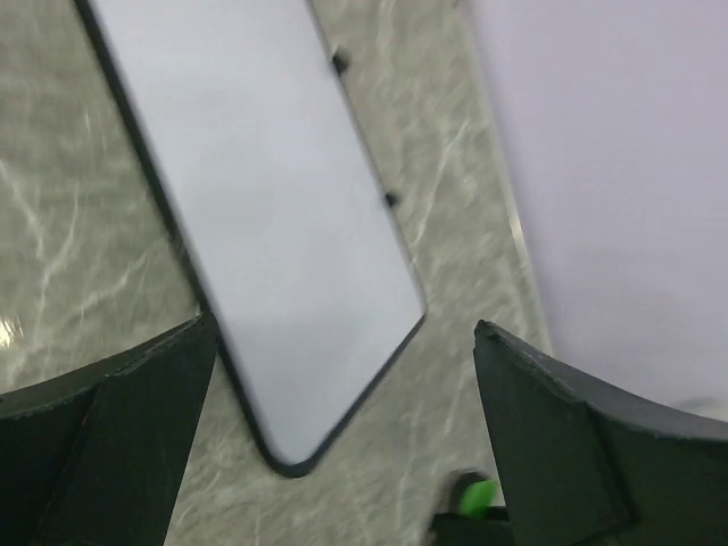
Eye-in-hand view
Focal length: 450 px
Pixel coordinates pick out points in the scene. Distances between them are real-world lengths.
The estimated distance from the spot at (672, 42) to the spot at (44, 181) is 23.0 in.
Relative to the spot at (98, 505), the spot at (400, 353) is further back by 14.6 in.
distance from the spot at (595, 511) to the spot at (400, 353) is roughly 15.1 in
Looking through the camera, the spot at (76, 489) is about 3.0 in away.
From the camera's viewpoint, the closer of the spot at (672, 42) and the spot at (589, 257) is the spot at (672, 42).
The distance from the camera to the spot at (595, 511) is 2.9 in.
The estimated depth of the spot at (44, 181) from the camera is 12.6 in.
